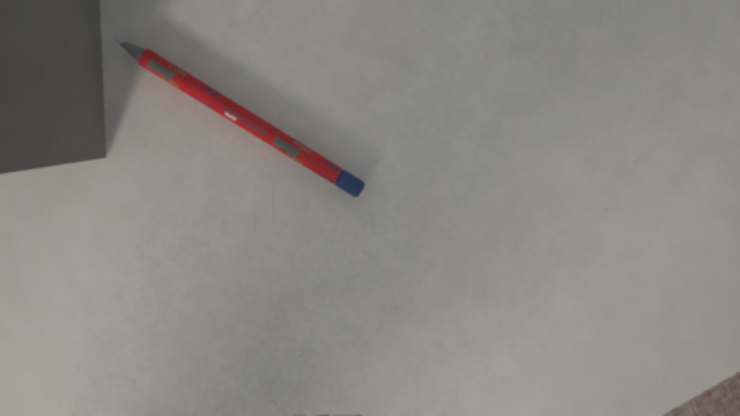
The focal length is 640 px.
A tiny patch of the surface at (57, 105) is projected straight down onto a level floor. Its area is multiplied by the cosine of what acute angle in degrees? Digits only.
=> 90
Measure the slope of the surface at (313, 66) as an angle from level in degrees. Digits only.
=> 0
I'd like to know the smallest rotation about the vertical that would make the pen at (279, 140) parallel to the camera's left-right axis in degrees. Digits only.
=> 32
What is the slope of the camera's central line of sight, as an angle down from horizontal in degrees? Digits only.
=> 82
